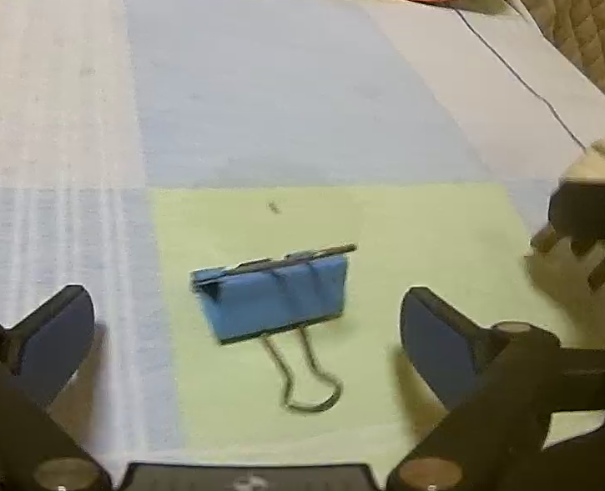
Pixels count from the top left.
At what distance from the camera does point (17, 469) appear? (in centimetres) 6.3 cm
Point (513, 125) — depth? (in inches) 11.9 in
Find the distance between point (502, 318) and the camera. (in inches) 8.1 in
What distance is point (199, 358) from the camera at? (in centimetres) 17.0 cm
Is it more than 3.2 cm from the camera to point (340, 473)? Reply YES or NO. YES
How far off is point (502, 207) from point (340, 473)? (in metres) 0.204 m
